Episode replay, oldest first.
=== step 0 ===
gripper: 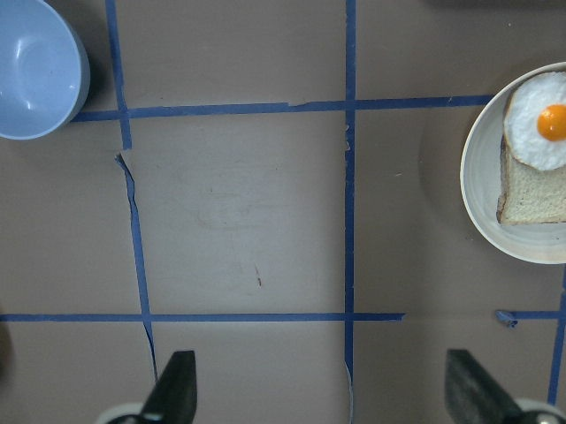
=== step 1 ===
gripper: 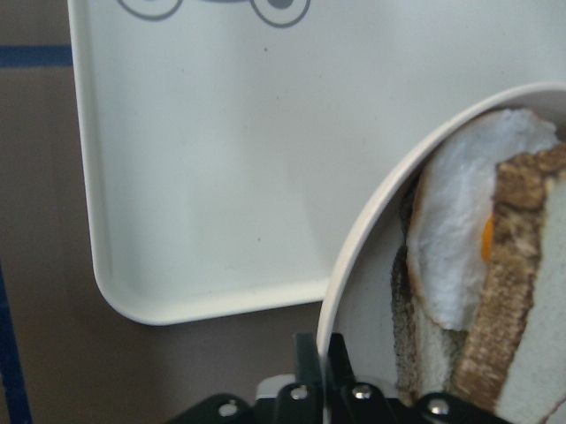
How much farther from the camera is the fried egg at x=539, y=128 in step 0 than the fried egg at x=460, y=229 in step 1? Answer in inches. 8.7
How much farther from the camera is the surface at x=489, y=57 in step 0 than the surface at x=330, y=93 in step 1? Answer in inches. 6.7
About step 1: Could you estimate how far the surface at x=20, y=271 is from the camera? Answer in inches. 8.2
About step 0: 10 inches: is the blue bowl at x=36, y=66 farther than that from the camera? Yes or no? yes
